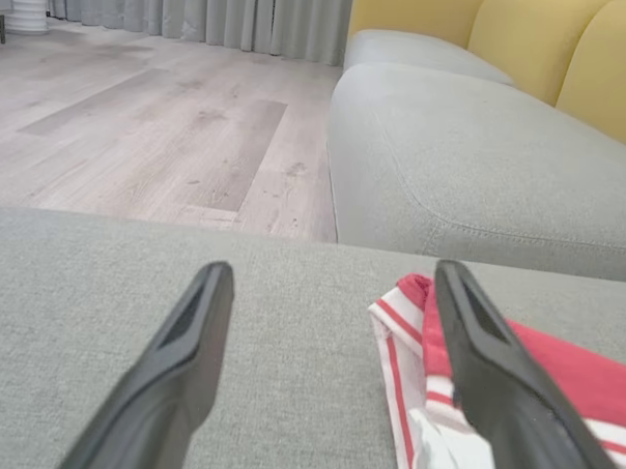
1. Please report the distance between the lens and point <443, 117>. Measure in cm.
approx. 87.4 centimetres
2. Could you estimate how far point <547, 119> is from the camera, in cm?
approx. 101.7 centimetres
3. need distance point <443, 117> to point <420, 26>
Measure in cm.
approx. 199.3 centimetres
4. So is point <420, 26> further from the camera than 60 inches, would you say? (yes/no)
yes
